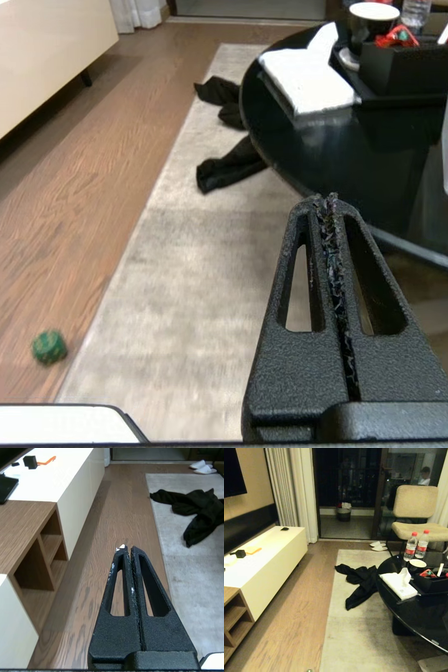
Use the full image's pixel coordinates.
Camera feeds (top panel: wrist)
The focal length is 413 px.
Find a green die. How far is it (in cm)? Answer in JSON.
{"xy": [49, 346], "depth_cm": 75.8}
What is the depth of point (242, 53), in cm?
193.5
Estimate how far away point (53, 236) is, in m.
1.033
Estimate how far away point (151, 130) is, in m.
1.413
